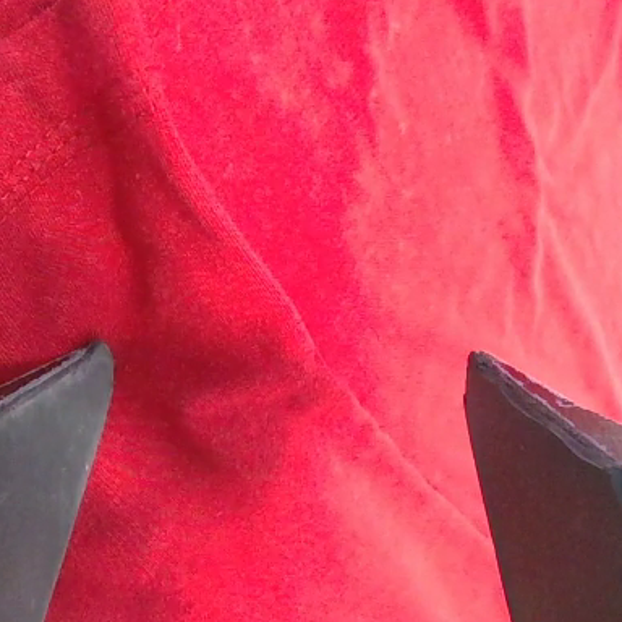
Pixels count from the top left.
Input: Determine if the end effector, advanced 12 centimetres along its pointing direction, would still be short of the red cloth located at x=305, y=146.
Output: No
